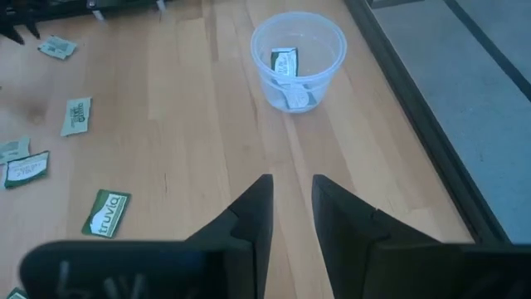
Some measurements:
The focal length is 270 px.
Query: How much should the claw move across and up or down to aim at the green packet @ (x=102, y=223) in cm? Reply in plain English.
Result: Translate 19.2 cm left and 12.7 cm down.
Query: What is the separation between the fingertips and the green-and-white packet @ (x=78, y=106) in cm? Reply in plain English.
Result: It's 38.9 cm.
Query: Would the green packet @ (x=102, y=223) remain out ahead of the end effector after it moves 7 cm forward? (Y/N)
Result: Y
